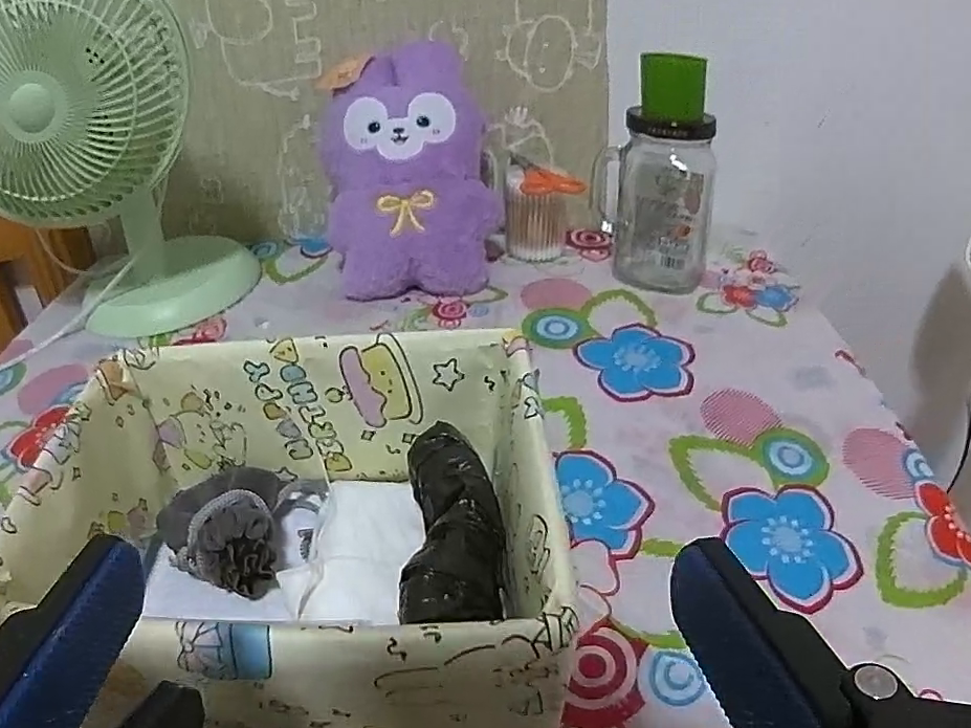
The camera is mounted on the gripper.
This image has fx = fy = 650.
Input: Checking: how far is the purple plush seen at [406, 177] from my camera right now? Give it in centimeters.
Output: ~48.3 cm
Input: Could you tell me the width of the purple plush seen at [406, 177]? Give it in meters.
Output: ~0.130 m
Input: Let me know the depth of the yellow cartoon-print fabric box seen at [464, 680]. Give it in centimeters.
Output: ~16.2 cm
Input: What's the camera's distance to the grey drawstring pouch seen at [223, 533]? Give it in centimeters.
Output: ~26.1 cm
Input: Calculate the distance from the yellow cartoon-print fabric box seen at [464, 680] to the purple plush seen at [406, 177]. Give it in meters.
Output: ~0.394 m
